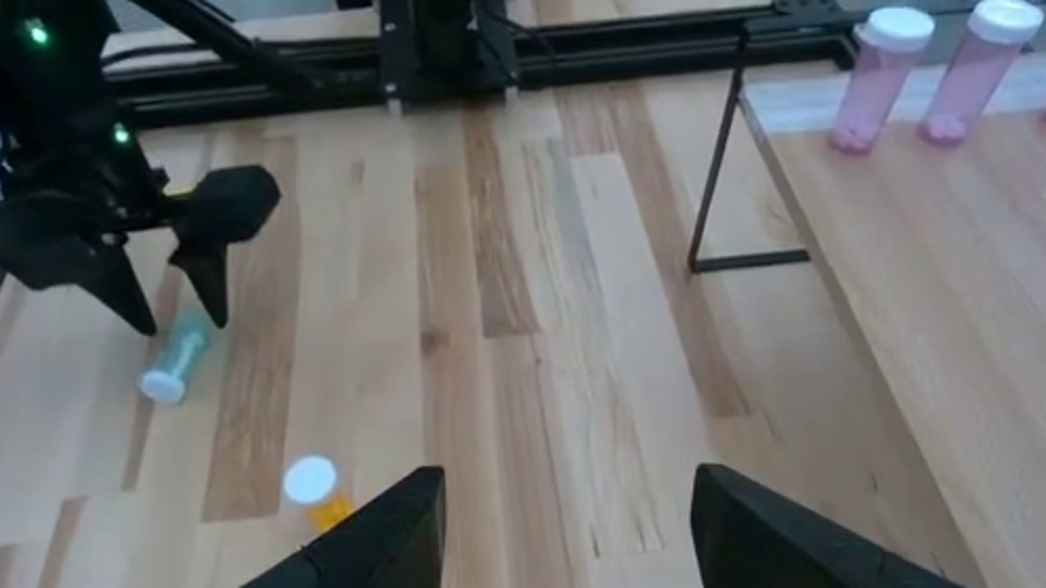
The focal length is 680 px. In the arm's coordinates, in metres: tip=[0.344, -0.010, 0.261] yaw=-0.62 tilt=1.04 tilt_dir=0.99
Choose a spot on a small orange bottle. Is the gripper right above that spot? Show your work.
Small orange bottle: pixel (316, 492)
Spot straight below the gripper: below the image
Gap right in the image ≈ -0.119 m
Gap up in the image ≈ 0.115 m
Image right, in the arm's axes = (cos(yaw), sin(yaw)) = (cos(-0.62), sin(-0.62)) = (0.814, -0.581)
Image up, in the arm's axes = (-sin(yaw), cos(yaw)) = (0.581, 0.814)
Move = gap right · image right + gap up · image up = -0.119 · (0.814, -0.581) + 0.115 · (0.581, 0.814) = (-0.030, 0.163) m
Target = tip + move = (0.344, -0.010) + (-0.030, 0.163) = (0.314, 0.153) m
Length of the move = √((-0.030)² + 0.163²) = 0.166 m
Lined up (within 0.02 m)? 0.166 ≥ 0.02, so no
